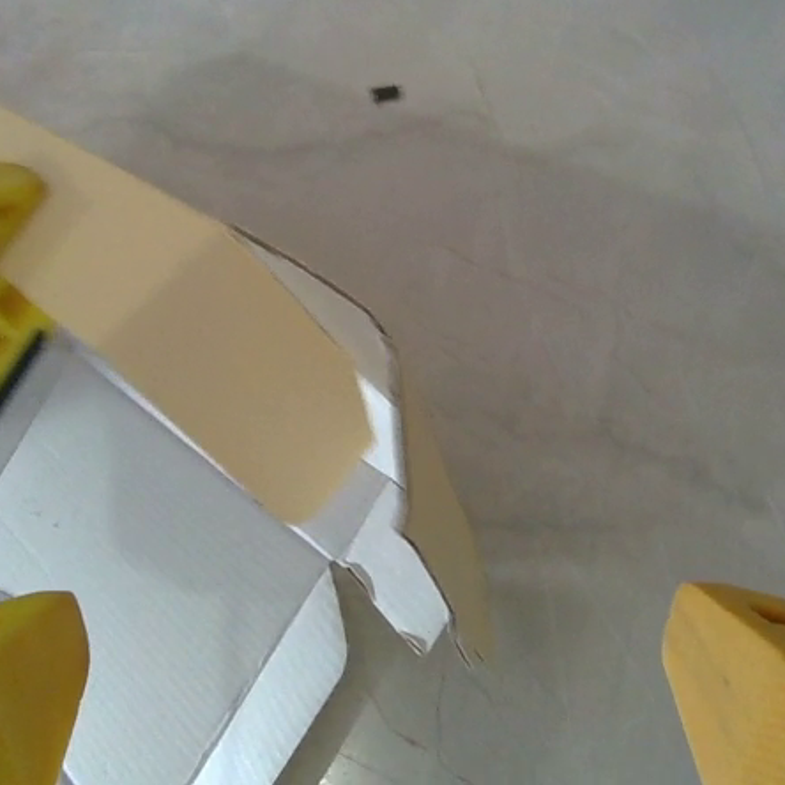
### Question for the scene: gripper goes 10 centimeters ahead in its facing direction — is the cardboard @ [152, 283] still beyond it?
no

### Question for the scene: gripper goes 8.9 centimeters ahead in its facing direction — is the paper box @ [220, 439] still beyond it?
no

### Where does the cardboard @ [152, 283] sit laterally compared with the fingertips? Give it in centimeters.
left: 4.5 centimeters

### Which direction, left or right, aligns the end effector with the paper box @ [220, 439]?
left

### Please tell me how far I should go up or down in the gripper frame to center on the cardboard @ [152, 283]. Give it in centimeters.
up: 2.5 centimeters

